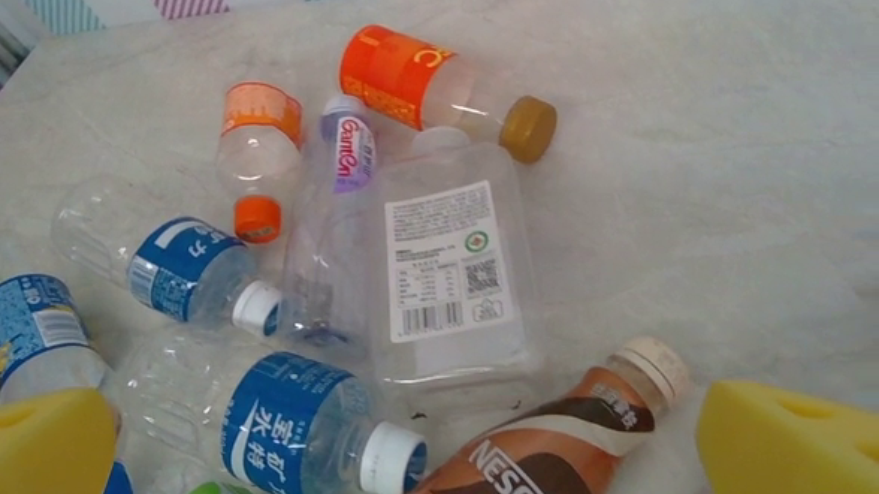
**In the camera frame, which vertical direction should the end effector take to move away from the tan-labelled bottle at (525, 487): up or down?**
Up.

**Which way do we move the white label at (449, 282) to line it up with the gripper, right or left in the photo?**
Left.

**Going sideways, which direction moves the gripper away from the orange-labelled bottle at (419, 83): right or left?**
Left.

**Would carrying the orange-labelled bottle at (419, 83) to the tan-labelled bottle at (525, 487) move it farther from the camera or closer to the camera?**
Closer.

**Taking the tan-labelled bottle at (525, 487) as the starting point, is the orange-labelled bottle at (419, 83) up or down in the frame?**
Up.

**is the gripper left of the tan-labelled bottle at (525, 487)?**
Yes.

